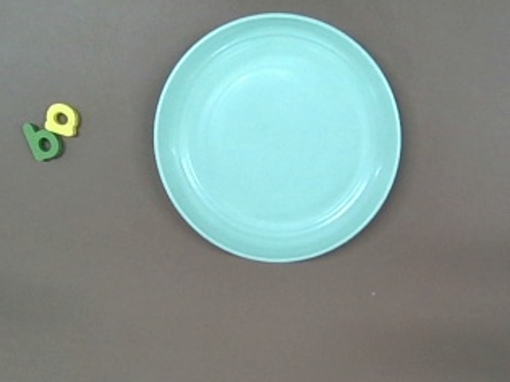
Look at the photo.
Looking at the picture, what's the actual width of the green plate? 19.8 cm.
